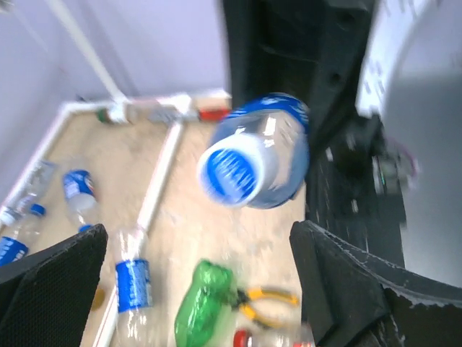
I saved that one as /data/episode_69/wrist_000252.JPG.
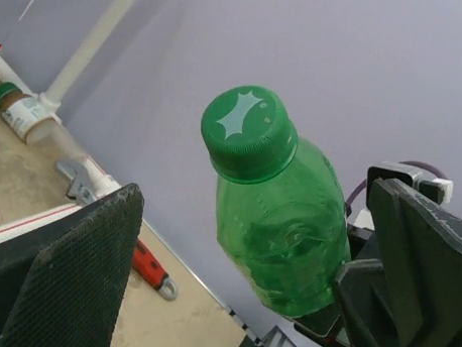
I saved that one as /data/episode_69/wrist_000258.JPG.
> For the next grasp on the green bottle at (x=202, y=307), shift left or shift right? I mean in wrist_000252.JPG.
Left
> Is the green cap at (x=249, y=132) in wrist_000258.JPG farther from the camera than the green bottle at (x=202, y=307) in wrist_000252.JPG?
No
